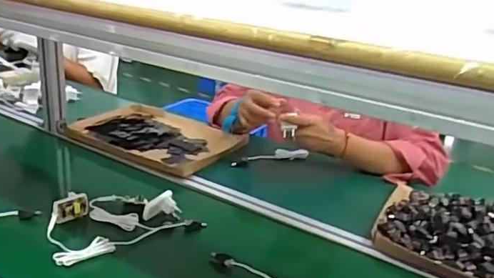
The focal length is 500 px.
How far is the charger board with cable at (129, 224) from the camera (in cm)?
84.8
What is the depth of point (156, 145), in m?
1.202
